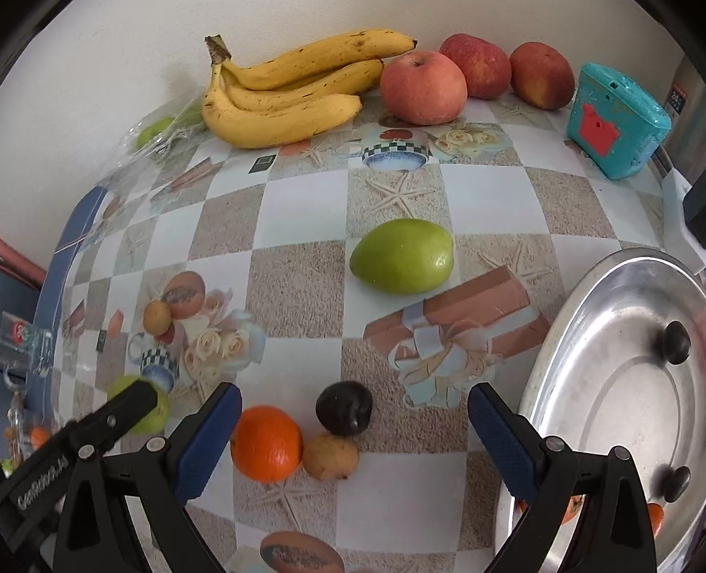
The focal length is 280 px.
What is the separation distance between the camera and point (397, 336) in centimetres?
14.2

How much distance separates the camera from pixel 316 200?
0.187 meters

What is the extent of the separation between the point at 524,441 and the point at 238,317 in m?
0.164

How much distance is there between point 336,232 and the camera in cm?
17.4

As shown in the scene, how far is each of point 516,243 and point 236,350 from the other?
0.600ft

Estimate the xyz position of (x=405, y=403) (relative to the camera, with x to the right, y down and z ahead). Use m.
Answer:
(0.026, 0.058, 0.129)

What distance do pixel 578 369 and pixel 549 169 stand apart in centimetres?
14.9

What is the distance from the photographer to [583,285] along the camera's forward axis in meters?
0.099

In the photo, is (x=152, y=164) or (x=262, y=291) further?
(x=152, y=164)

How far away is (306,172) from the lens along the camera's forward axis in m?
0.201

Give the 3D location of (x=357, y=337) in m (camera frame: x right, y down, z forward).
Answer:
(0.002, 0.027, 0.147)

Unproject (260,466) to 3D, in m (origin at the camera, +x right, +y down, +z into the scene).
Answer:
(-0.041, 0.079, 0.100)

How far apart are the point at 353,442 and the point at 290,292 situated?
0.093 meters

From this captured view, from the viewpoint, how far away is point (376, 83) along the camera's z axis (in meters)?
0.217

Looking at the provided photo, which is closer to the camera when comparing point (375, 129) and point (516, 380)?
point (516, 380)

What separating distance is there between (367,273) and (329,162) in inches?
4.44

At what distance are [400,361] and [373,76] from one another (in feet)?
0.805

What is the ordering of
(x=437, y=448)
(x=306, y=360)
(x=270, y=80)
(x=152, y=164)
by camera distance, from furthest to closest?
(x=152, y=164) > (x=270, y=80) > (x=306, y=360) > (x=437, y=448)

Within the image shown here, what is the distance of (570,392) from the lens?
107 millimetres

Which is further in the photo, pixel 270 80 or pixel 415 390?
pixel 270 80

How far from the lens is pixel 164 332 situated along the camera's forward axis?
17.3 cm

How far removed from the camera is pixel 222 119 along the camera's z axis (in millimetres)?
213

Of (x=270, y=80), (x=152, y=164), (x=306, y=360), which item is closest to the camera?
(x=306, y=360)
